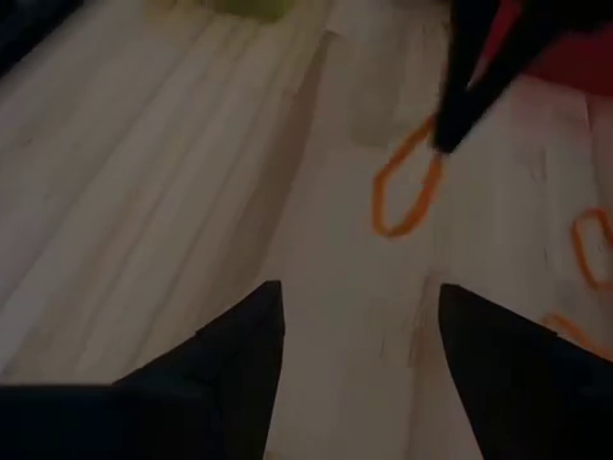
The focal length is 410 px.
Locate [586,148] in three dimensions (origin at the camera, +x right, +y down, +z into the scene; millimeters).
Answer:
(254, -74, 359)

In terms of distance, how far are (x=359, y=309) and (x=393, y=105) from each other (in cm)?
20.4

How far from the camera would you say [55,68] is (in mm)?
381

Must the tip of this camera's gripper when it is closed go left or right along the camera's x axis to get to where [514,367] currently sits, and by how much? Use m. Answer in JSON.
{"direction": "right", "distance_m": 0.020}

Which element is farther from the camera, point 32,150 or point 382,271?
point 32,150

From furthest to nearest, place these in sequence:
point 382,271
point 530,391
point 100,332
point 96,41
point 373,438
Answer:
point 96,41 > point 382,271 > point 100,332 > point 373,438 > point 530,391

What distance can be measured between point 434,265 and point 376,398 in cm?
10.2

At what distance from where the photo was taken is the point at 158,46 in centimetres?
40.6

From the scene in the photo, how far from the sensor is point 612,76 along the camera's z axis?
384mm

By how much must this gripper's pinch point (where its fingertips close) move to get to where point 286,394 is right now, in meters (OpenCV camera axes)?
(-0.028, 0.074, 0.129)

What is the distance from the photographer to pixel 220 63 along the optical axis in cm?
39.7

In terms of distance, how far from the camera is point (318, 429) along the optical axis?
0.227m

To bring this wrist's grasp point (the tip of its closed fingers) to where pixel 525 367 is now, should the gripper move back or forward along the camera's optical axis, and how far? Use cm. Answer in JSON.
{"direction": "back", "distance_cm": 4.2}

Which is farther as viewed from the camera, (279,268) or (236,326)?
(279,268)

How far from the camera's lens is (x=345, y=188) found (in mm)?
321

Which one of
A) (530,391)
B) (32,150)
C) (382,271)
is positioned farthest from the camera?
(32,150)

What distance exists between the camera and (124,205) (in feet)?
0.997

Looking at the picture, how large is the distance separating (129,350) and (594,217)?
1.153 feet

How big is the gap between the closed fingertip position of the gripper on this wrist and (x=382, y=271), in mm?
178

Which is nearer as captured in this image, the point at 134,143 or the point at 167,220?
the point at 167,220

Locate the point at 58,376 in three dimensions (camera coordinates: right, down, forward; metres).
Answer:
(-0.140, 0.083, 0.239)

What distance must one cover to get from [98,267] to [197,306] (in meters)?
0.072

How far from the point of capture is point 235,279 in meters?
0.275

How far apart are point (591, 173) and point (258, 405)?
1.235 ft

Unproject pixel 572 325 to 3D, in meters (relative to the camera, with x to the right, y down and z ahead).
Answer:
(0.179, 0.064, 0.266)

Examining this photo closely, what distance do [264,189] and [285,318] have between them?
0.104 metres

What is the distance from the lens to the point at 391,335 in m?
0.258
